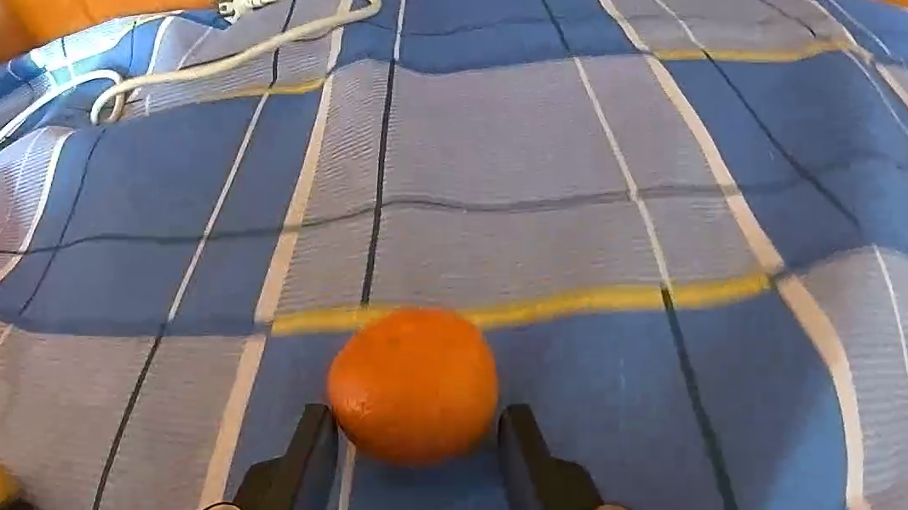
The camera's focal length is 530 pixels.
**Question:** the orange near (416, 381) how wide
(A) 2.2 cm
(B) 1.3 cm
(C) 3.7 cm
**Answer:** (C)

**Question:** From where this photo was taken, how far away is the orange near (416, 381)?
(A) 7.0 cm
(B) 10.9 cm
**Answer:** (B)

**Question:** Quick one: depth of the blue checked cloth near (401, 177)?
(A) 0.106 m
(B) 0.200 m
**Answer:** (B)

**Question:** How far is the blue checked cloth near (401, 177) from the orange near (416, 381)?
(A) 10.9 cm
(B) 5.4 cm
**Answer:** (A)

